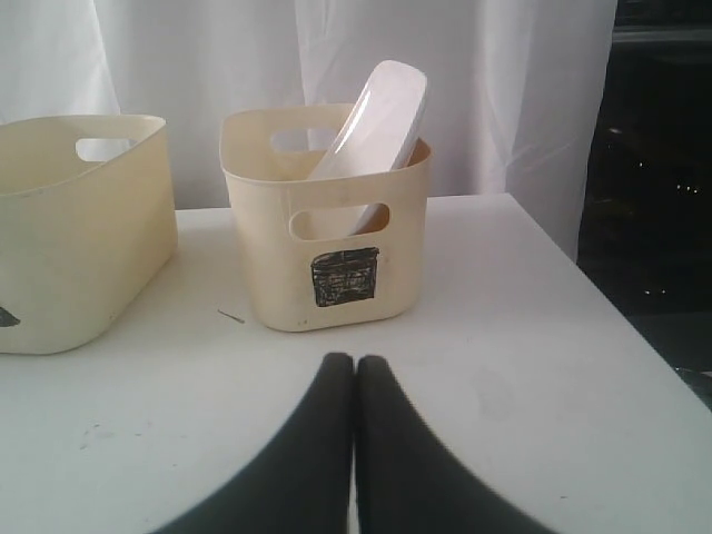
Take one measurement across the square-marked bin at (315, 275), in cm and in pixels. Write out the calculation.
True span ~ 15.1 cm
Opposite edges: (235, 223), (425, 209)
Apparent span = sqrt((425 - 235)**2 + (223 - 209)**2) = 191 px
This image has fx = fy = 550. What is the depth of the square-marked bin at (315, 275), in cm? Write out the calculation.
Depth = focal length * true span / apparent span = 550 * 15.1 / 191 = 43.5 cm
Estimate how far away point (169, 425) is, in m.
0.378
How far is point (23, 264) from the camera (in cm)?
40.3
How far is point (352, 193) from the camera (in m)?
0.399
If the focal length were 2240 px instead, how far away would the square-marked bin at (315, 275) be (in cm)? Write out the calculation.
Depth = focal length * true span / apparent span = 2240 * 15.1 / 191 = 177.1 cm
